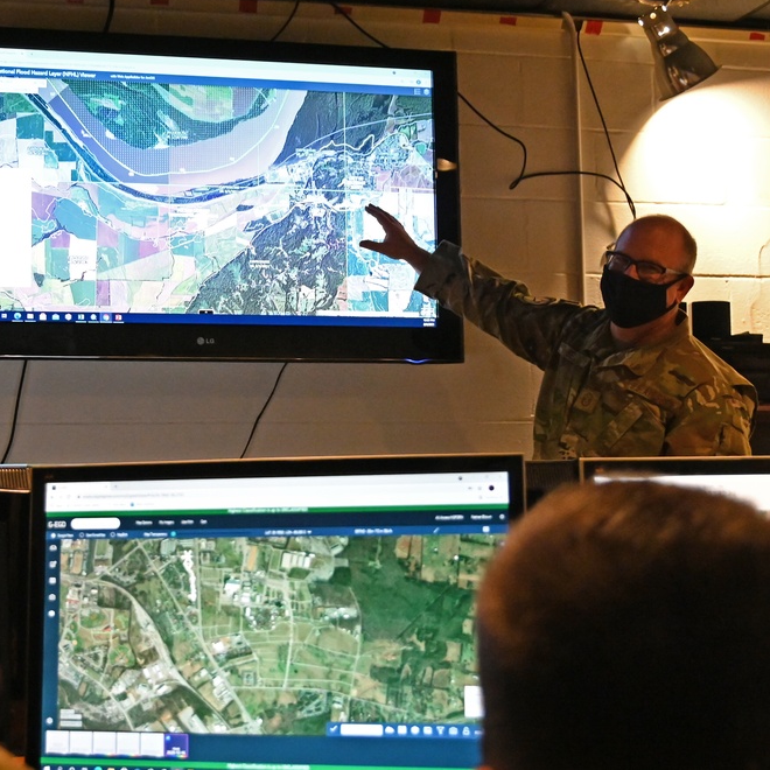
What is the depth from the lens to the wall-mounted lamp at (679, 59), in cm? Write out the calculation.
Edges: (648, 12), (691, 88)
Actual size across the line of sight ≈ 25.9 cm
Size in the image = sqrt((691 - 648)^2 + (88 - 12)^2) = 87 px
Focal length ≈ 1030 px
Distance = focal length * actual size / size in the image = 1030 * 25.9 / 87 = 306.6 cm
